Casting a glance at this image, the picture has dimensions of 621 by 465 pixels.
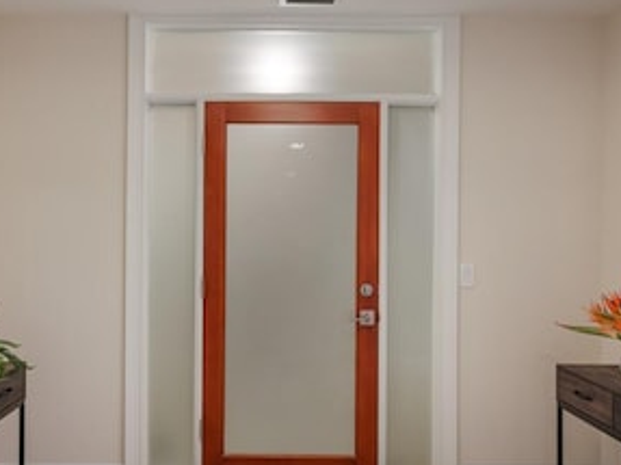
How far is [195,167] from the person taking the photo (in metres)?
3.61

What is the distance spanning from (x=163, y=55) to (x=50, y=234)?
115cm

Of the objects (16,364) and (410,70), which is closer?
(16,364)

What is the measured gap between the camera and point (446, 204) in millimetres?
3641

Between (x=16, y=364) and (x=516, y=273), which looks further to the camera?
(x=516, y=273)

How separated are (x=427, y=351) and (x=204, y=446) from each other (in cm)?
132

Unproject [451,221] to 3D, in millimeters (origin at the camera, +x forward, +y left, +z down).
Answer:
(3644, -741, -56)

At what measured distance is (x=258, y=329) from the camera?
3.63 metres

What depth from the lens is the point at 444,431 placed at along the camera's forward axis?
3621mm

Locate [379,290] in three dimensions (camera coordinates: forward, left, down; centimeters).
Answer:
(366, -37, 32)

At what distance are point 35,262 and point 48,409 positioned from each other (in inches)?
31.2

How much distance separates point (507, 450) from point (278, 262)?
1.59 meters

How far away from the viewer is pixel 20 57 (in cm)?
349

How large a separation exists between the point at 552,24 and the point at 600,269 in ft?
4.39

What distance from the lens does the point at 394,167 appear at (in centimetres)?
371

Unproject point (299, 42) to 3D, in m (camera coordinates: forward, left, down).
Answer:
(3.67, 0.07, -1.04)

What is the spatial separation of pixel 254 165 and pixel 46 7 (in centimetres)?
135

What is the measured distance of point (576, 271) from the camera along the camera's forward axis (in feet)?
12.2

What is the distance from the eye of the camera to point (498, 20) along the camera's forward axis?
369 centimetres

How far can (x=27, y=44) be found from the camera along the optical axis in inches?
138
